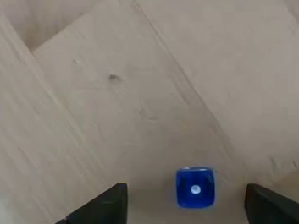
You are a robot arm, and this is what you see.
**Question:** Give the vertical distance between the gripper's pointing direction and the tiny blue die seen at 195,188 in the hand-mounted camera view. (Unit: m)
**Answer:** 0.007 metres up

